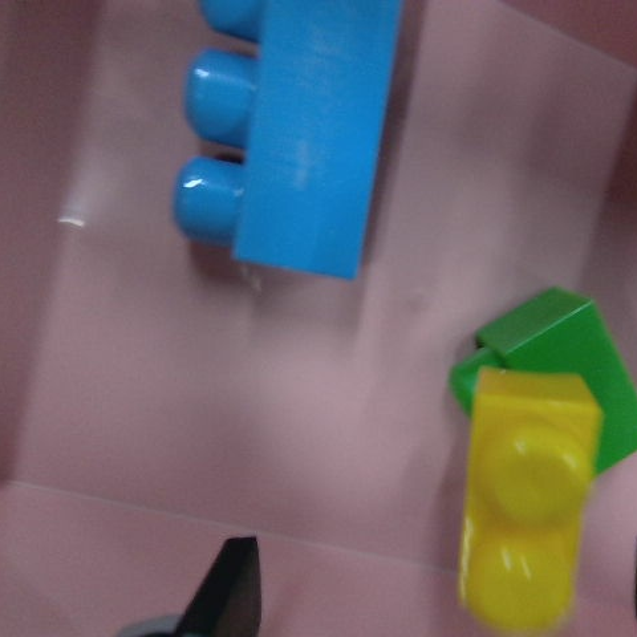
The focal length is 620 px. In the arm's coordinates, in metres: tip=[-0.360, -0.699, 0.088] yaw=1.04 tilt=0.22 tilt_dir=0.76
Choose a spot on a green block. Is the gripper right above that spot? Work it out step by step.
Green block: pixel (554, 335)
Spot straight below the gripper: (450, 541)
Gap right in the image: about 0.054 m
Gap up in the image: about 0.042 m
Image right, in the arm's axes = (cos(yaw), sin(yaw)) = (cos(1.04), sin(1.04)) = (0.506, 0.862)
Image up, in the arm's axes = (-sin(yaw), cos(yaw)) = (-0.862, 0.506)
Move = gap right * image right + gap up * image up = 0.054 * (0.506, 0.862) + 0.042 * (-0.862, 0.506) = (-0.009, 0.068) m
Target = tip + move = (-0.360, -0.699) + (-0.009, 0.068) = (-0.369, -0.631) m
Length of the move = sqrt((-0.009)^2 + 0.068^2) = 0.069 m
Lined up (within 0.02 m)? 0.069 >= 0.02, so no
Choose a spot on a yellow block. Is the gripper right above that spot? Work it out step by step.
Yellow block: pixel (536, 421)
Spot straight below the gripper: (450, 541)
Gap right in the image: about 0.021 m
Gap up in the image: about 0.033 m
Image right, in the arm's axes = (cos(yaw), sin(yaw)) = (cos(1.04), sin(1.04)) = (0.506, 0.862)
Image up, in the arm's axes = (-sin(yaw), cos(yaw)) = (-0.862, 0.506)
Move = gap right * image right + gap up * image up = 0.021 * (0.506, 0.862) + 0.033 * (-0.862, 0.506) = (-0.018, 0.035) m
Target = tip + move = (-0.360, -0.699) + (-0.018, 0.035) = (-0.378, -0.664) m
Length of the move = sqrt((-0.018)^2 + 0.035^2) = 0.039 m
Lined up (within 0.02 m)? 0.039 >= 0.02, so no
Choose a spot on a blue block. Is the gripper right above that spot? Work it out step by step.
Blue block: pixel (300, 106)
Spot straight below the gripper: (450, 541)
Gap right in the image: about -0.030 m
Gap up in the image: about 0.117 m
Image right, in the arm's axes = (cos(yaw), sin(yaw)) = (cos(1.04), sin(1.04)) = (0.506, 0.862)
Image up, in the arm's axes = (-sin(yaw), cos(yaw)) = (-0.862, 0.506)
Move = gap right * image right + gap up * image up = -0.030 * (0.506, 0.862) + 0.117 * (-0.862, 0.506) = (-0.116, 0.033) m
Target = tip + move = (-0.360, -0.699) + (-0.116, 0.033) = (-0.476, -0.666) m
Length of the move = sqrt((-0.116)^2 + 0.033^2) = 0.121 m
Lined up (within 0.02 m)? 0.121 >= 0.02, so no
